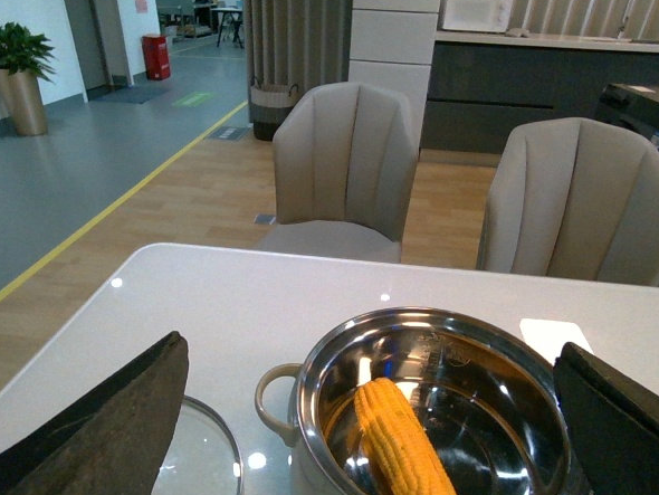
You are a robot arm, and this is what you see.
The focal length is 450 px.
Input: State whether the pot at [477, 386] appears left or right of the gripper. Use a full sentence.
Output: To reach the pot at [477, 386], the hand has to go right.
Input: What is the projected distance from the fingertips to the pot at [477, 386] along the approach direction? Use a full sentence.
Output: The approach depth from the fingertips to the pot at [477, 386] is about 24 cm.
